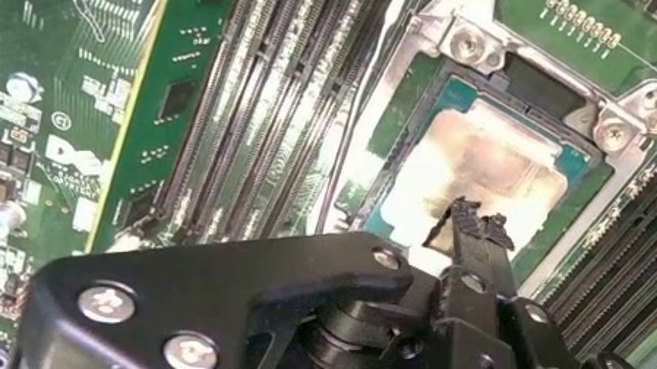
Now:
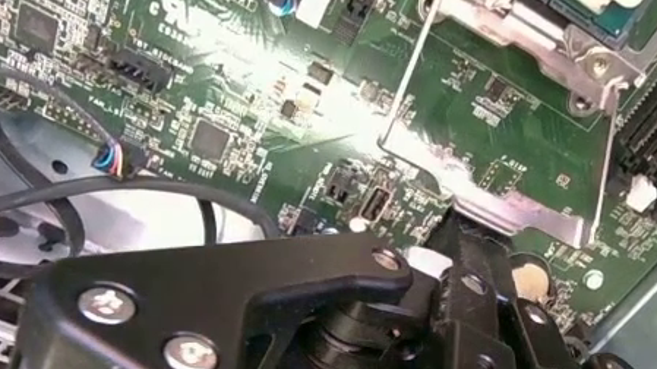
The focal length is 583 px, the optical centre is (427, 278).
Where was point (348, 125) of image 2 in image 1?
hidden
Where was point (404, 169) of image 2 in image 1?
out of view
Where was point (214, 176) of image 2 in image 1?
out of view
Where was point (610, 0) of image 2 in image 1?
hidden
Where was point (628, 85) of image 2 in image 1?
hidden
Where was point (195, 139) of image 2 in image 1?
hidden
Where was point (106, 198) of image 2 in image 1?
out of view
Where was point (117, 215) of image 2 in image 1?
out of view
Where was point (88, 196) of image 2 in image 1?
out of view
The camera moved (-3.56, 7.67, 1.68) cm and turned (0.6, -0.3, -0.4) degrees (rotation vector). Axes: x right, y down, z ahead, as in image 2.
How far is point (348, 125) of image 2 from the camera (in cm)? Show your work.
Same point in image 1: hidden, so can't triangulate
Depth by eye ≈ 19.2 cm
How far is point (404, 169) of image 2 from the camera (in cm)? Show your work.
Same point in image 1: out of view, so can't triangulate
Depth by eye ≈ 20.0 cm
